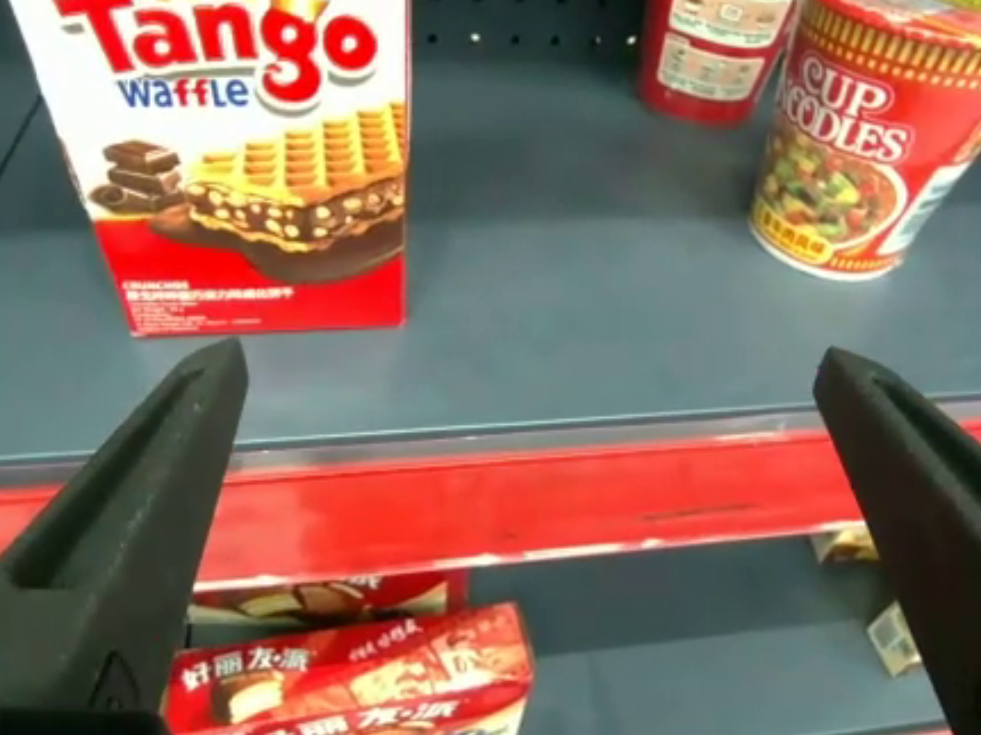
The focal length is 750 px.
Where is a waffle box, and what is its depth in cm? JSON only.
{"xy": [226, 149], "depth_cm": 23.1}
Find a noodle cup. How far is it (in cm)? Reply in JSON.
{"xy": [897, 117], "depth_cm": 26.9}
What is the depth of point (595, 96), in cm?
45.2
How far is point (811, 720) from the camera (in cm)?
67.7
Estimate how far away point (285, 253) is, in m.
0.257
